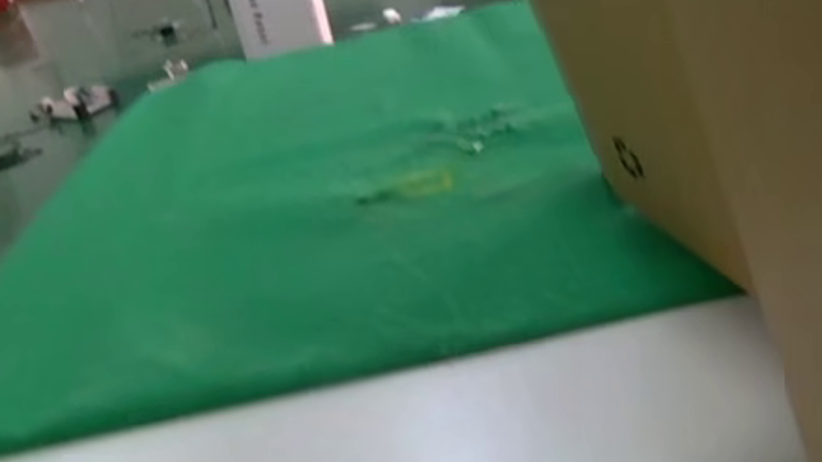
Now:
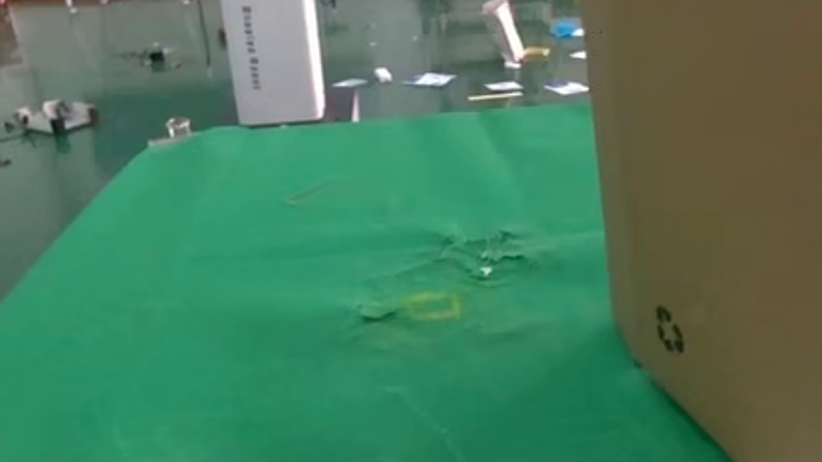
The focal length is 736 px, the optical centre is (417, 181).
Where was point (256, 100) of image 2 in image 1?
[267, 54]
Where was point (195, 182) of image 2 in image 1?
[195, 114]
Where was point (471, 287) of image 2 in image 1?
[463, 161]
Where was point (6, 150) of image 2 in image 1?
[36, 140]
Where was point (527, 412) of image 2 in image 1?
[516, 256]
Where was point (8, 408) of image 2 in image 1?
[32, 319]
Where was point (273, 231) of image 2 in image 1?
[271, 143]
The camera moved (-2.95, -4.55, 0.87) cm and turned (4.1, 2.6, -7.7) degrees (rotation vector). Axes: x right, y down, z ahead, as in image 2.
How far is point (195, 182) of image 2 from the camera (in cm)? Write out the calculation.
In image 1: (195, 114)
Lens distortion: small
With the camera's turn undone = (195, 114) rotated by (-4.1, -2.6, 7.7) degrees = (167, 134)
Parallax in y = 134 - 182 = -48 px
Pixels from centre = 134 - 181 = -47 px
Depth = (focal length × move down - pixels from centre × move ahead) / parallax = (736 × (-4.55) - (-47) × 0.87) / (-48) = (-3348.8 - (-40.89)) / (-48) = -3307.91 / (-48) = 68.9 cm
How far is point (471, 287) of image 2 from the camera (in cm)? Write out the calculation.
In image 1: (463, 161)
Lens distortion: small
With the camera's turn undone = (463, 161) rotated by (-4.1, -2.6, 7.7) degrees = (428, 218)
Parallax in y = 218 - 287 = -69 px
Pixels from centre = 218 - 181 = 37 px
Depth = (focal length × move down - pixels from centre × move ahead) / parallax = (736 × (-4.55) - 37 × 0.87) / (-69) = (-3348.8 - 32.19) / (-69) = -3380.99 / (-69) = 49.0 cm
